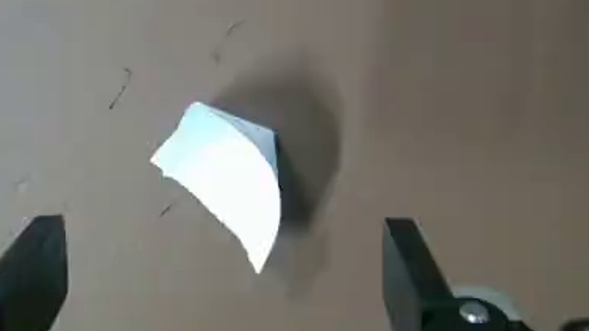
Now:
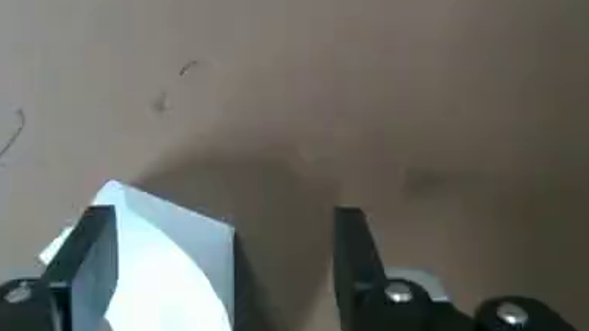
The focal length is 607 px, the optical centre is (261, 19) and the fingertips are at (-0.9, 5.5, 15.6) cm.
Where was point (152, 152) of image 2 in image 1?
[215, 85]
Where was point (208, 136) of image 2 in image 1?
[250, 71]
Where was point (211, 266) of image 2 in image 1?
[262, 148]
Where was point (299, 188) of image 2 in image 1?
[315, 102]
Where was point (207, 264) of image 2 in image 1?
[259, 147]
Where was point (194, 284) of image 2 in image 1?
[255, 162]
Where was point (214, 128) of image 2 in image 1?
[254, 66]
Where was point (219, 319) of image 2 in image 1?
[272, 186]
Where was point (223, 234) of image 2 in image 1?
[269, 135]
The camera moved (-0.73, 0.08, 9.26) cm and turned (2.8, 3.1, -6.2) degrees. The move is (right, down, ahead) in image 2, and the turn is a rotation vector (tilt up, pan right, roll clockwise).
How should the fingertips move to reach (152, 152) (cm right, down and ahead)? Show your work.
In image 1: (215, 85)
Lens distortion: small
Without the rotation = (215, 85) rotated by (-2.8, -3.1, 6.2) degrees = (173, 108)
Parallax in y = 108 - 152 = -44 px
Pixels from centre = 108 - 19 = 89 px
Depth = (focal length · move down - pixels from centre · move ahead) / parallax = (607 · 0.08 - 89 · 9.26) / (-44) = (48.56 - 824.14) / (-44) = -775.58 / (-44) = 17.6 cm
Right of the camera = (x - centre x) · depth / focal length = (152 - 261) · 17.6 / 607 = -3.2 cm
Down from the camera = (y - centre y) · depth / focal length = (152 - 19) · 17.6 / 607 = 3.9 cm
Offset = (right, down, depth) - fingertips = (-3.2, 3.9, 17.6) - (-0.9, 5.5, 15.6) = (-2.3, -1.6, 2.0) cm
If I closed now, would that point be between the fingertips? no
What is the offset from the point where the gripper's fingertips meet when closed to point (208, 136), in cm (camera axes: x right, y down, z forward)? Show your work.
In image 1: (250, 71)
Lens distortion: small
Without the rotation = (250, 71) rotated by (-2.8, -3.1, 6.2) degrees = (210, 98)
Parallax in y = 98 - 136 = -38 px
Pixels from centre = 98 - 19 = 79 px
Depth = (focal length · move down - pixels from centre · move ahead) / parallax = (607 · 0.08 - 79 · 9.26) / (-38) = (48.56 - 731.54) / (-38) = -682.98 / (-38) = 18.0 cm
Right of the camera = (x - centre x) · depth / focal length = (208 - 261) · 18.0 / 607 = -1.6 cm
Down from the camera = (y - centre y) · depth / focal length = (136 - 19) · 18.0 / 607 = 3.5 cm
Offset = (right, down, depth) - fingertips = (-1.6, 3.5, 18.0) - (-0.9, 5.5, 15.6) = (-0.7, -2.0, 2.4) cm
If I closed now, would that point be between the fingertips? no
